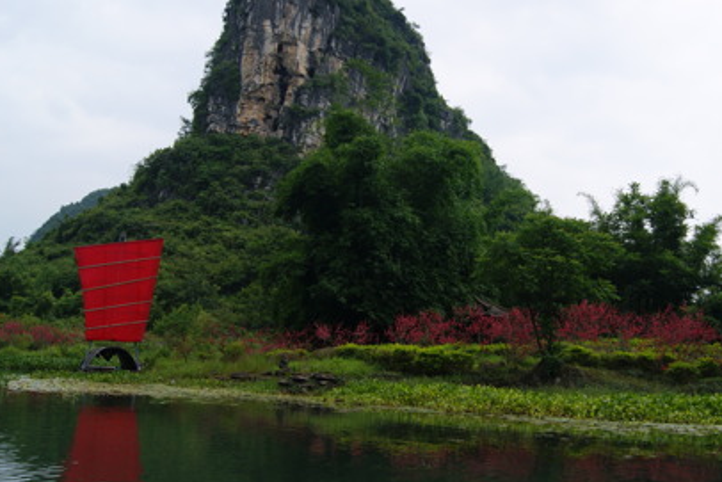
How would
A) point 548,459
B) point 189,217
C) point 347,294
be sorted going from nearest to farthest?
1. point 548,459
2. point 347,294
3. point 189,217

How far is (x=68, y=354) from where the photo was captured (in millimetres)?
26490

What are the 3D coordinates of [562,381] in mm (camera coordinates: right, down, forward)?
(4824, 3359, 17437)

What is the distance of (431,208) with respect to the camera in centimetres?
2898

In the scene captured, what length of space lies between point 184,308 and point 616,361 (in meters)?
17.1

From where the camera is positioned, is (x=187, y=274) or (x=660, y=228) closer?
(x=660, y=228)

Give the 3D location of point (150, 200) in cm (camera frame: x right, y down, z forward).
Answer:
(-1731, -341, 6309)

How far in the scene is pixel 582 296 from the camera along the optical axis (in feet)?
57.8

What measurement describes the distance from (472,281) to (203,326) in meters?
10.00

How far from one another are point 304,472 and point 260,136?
6204 centimetres

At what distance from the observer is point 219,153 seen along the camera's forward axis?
212ft

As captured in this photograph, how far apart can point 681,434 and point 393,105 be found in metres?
66.3

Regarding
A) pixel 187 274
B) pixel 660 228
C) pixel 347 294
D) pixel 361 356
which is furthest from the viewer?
pixel 187 274

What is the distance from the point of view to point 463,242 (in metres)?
28.7

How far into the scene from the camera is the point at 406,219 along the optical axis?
1046 inches

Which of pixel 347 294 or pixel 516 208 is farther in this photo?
pixel 516 208

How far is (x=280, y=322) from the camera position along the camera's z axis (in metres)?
28.3

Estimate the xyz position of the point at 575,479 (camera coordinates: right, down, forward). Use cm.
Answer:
(228, 254, 778)

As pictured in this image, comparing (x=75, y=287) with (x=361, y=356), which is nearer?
(x=361, y=356)

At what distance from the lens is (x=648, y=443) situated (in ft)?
34.2

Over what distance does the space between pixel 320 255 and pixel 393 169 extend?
16.8ft

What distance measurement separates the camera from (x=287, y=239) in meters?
28.9

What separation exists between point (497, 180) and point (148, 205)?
33.1 meters
